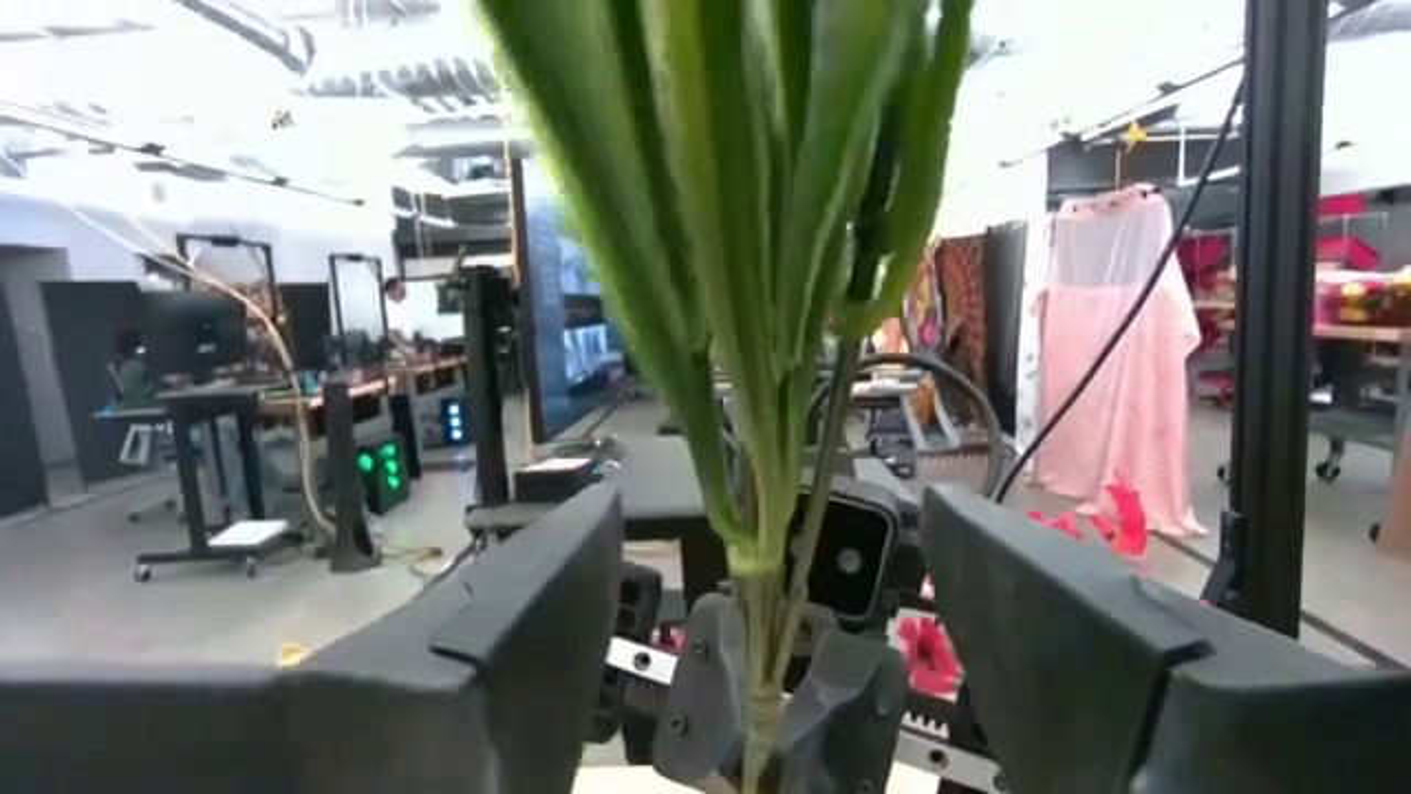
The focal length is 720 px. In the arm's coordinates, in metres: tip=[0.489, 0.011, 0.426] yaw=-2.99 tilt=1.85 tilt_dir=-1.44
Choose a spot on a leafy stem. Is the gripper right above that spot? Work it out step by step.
Leafy stem: pixel (759, 442)
Spot straight below the gripper: (777, 528)
Offset right in the image ≈ -0.002 m
Offset up in the image ≈ -0.002 m
Image right, in the arm's axes = (cos(yaw), sin(yaw)) = (cos(-2.99), sin(-2.99)) = (-0.989, -0.151)
Image up, in the arm's axes = (-sin(yaw), cos(yaw)) = (0.151, -0.989)
Move = offset right × image right + offset up × image up = -0.002 × (-0.989, -0.151) + (-0.002) × (0.151, -0.989) = (0.002, 0.002) m
New position = tip + move = (0.489, 0.011) + (0.002, 0.002) = (0.491, 0.013) m
Distance to move = √(0.002² + 0.002²) = 0.003 m
Lined up (within 0.02 m)? 0.003 < 0.02, so yes
